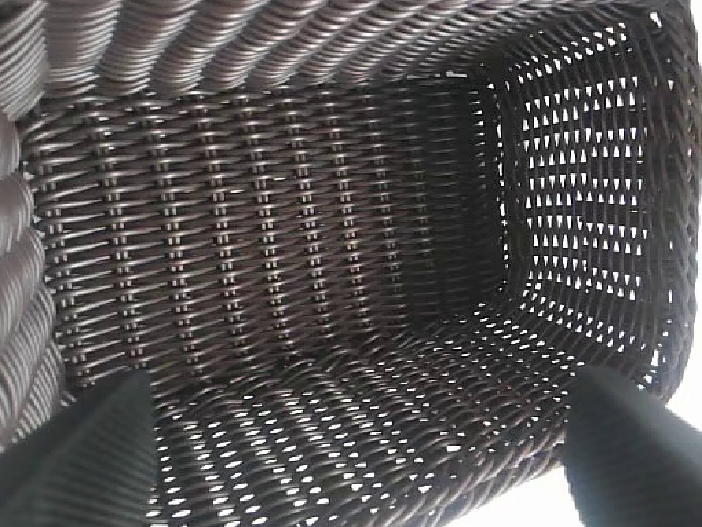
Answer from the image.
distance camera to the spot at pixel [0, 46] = 17.6 centimeters
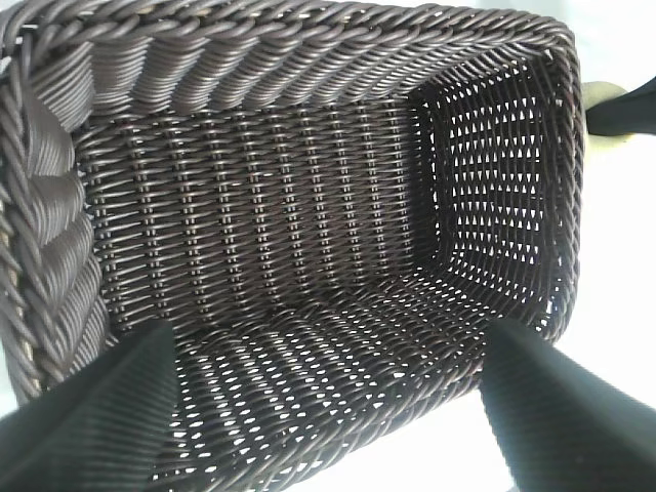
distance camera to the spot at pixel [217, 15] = 18.1 centimeters
